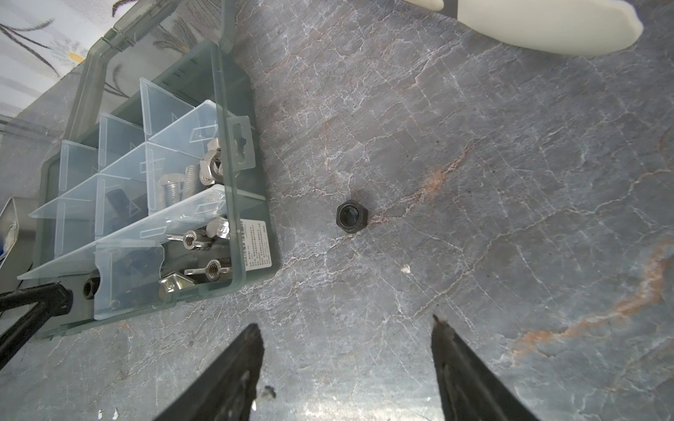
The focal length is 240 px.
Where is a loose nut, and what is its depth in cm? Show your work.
Position in the image: (352, 216)
Opposite edges: (336, 216), (368, 216)
Apparent span = 368 - 336 = 32 px
Real span ≈ 2.3 cm
Distance = focal length × real span / apparent span = 240 × 2.3 / 32 = 17.2 cm
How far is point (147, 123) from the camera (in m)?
0.203
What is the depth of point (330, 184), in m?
0.193
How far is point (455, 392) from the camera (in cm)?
7.4
